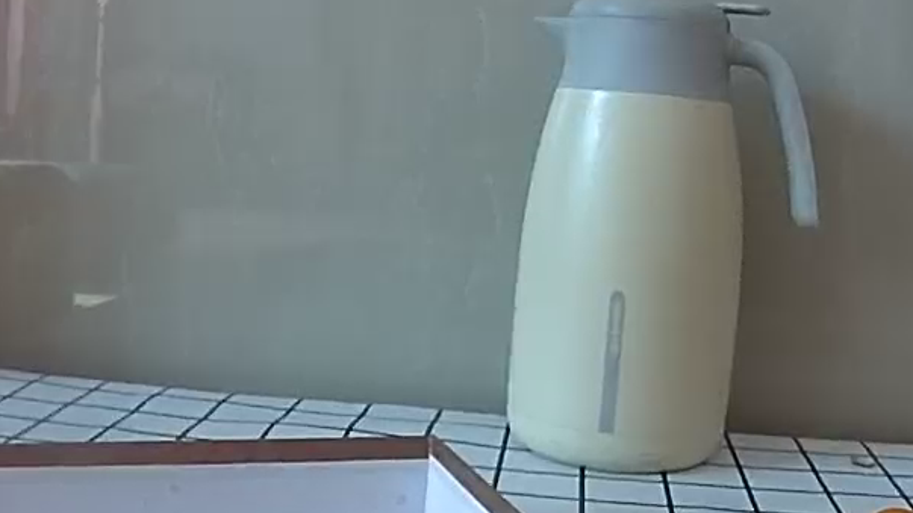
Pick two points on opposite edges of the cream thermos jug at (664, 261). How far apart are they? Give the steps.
True span: about 27.2 cm
Edges: (644, 472), (690, 2)
Span in pixels = sqrt((690 - 644)^2 + (472 - 2)^2) = 472 px
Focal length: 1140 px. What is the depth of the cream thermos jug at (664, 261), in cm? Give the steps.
Depth = focal length * true span / span in pixels = 1140 * 27.2 / 472 = 65.7 cm
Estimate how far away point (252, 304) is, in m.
0.782
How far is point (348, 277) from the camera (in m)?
0.776
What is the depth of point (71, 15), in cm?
74.8
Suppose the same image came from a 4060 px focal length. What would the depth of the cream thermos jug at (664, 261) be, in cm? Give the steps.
Depth = focal length * true span / span in pixels = 4060 * 27.2 / 472 = 234.0 cm
